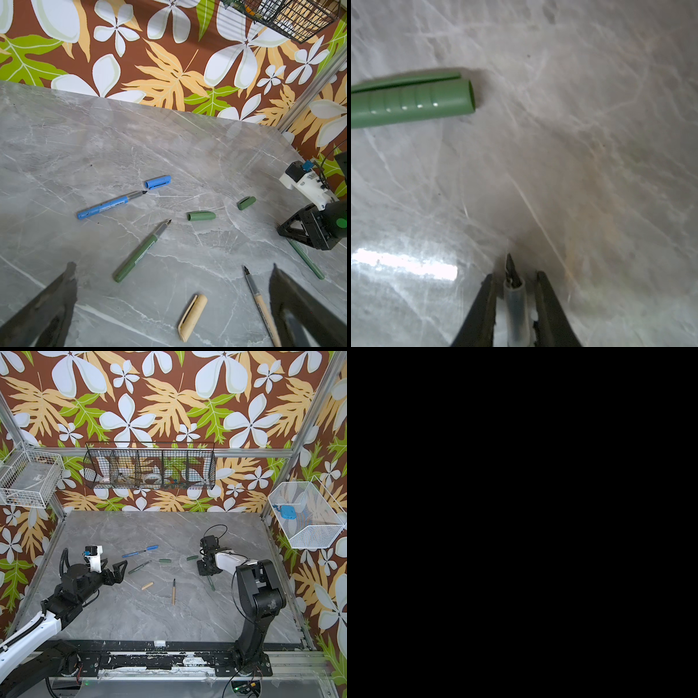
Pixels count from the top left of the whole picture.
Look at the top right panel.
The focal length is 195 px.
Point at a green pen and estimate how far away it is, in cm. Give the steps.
Pixel: (404, 105)
Opposite edges: (396, 77), (402, 122)
Size in pixels = √((402 - 396)² + (122 - 77)²) = 45 px
True size ≈ 1.8 cm
Depth = focal length · true size / size in pixels = 195 · 1.8 / 45 = 7.8 cm
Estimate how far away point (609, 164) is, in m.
0.092
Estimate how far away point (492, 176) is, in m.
0.091
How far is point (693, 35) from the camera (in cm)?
8.6
